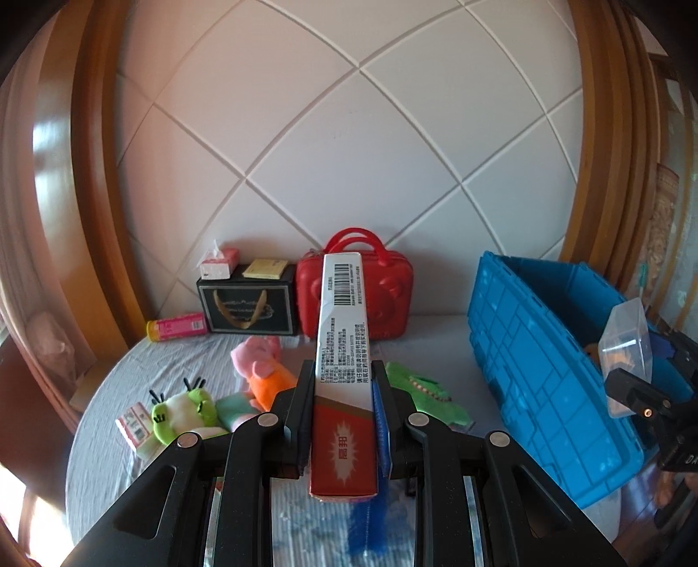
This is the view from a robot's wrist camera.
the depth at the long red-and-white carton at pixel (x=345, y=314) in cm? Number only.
12.9
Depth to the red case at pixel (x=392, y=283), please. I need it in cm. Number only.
64.9
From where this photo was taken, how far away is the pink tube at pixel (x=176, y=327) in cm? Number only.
70.5
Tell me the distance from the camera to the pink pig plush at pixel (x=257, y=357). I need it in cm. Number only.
53.2
